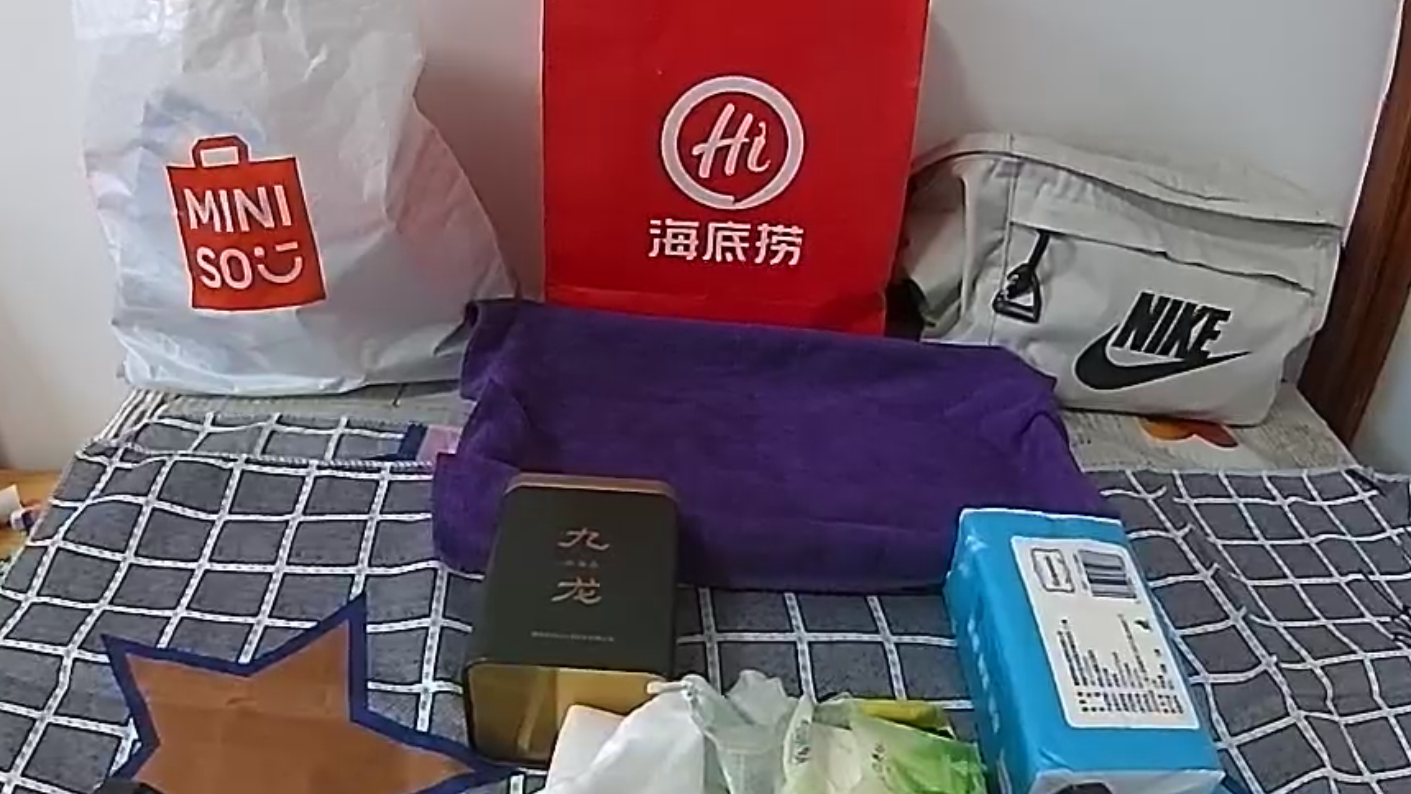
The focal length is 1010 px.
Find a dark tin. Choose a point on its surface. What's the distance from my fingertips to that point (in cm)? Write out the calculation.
Where the fingertips would meet: pixel (608, 766), depth ≈ 13.1 cm
Dark tin: pixel (577, 618), depth ≈ 38.9 cm
Ahead = object depth − fingertip depth = 38.9 − 13.1 = 25.8 cm
Right of the fingertips ≈ -1.2 cm
Down from the fingertips ≈ 1.0 cm
Straight-line distance = √(ahead² + right² + down²) = √(25.8² + (-1.2)² + 1.0²) = 25.8 cm
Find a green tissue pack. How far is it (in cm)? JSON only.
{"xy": [879, 791], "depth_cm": 32.9}
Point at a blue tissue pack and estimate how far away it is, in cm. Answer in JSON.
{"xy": [1080, 653], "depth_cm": 38.7}
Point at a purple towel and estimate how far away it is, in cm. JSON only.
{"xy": [759, 444], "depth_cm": 59.1}
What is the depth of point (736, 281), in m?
0.634
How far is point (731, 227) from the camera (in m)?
0.613
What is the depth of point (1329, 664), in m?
0.449
